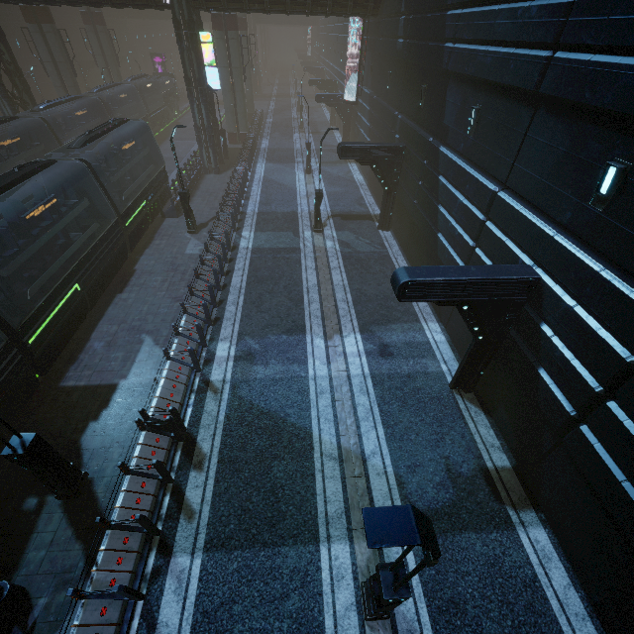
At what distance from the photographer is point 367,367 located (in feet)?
39.1

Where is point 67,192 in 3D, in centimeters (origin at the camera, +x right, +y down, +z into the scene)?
(-1051, -525, 1338)

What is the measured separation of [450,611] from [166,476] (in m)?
7.35

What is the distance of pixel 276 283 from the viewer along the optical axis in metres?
15.6

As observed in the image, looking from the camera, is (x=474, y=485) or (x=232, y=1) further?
(x=232, y=1)

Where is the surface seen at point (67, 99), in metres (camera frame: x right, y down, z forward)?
(-18.56, -16.19, 23.61)

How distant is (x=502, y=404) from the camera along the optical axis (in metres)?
9.85

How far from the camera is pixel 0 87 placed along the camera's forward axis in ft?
72.4

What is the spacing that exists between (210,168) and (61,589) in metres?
28.7

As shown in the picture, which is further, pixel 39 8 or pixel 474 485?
pixel 39 8

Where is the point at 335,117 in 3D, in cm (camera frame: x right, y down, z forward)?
(241, -2621, 4162)

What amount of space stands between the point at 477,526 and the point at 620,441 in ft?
13.1

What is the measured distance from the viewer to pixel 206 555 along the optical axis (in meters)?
7.53

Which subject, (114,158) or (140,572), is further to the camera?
(114,158)

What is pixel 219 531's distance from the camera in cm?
789

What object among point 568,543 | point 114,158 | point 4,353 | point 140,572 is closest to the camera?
point 140,572

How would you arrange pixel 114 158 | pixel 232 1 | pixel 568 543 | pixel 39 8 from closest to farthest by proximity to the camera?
pixel 568 543, pixel 114 158, pixel 232 1, pixel 39 8

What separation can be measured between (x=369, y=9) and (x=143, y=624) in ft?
101

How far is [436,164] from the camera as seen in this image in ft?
44.1

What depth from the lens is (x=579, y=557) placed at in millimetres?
7301

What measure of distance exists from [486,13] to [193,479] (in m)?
16.4

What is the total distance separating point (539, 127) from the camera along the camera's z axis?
8117mm

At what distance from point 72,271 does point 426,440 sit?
565 inches
